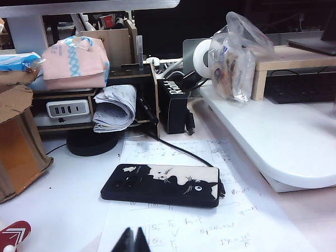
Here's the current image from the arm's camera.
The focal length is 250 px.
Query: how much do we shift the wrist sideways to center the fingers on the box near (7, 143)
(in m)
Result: Left by 0.208m
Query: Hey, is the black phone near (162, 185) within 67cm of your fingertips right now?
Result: Yes
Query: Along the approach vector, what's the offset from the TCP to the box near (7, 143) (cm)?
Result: 23.0cm
